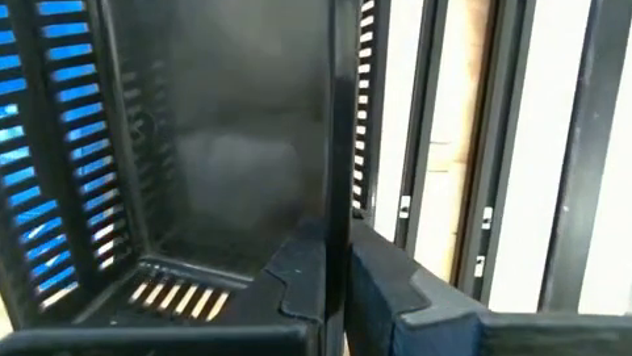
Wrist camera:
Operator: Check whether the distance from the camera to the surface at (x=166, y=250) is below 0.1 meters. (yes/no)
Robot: no
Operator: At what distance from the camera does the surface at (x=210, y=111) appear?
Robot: 0.162 meters
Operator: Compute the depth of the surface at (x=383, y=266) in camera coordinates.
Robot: 0.078 meters
